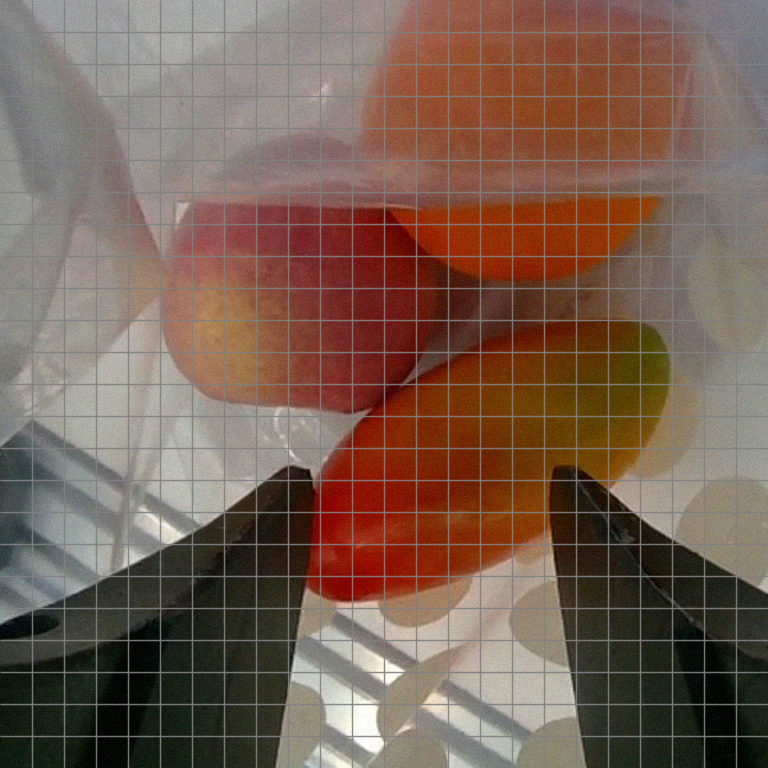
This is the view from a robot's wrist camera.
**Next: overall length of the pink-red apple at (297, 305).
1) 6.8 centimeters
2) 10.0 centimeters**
1

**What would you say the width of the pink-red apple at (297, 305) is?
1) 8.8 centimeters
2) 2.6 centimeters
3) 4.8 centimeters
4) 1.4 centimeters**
3

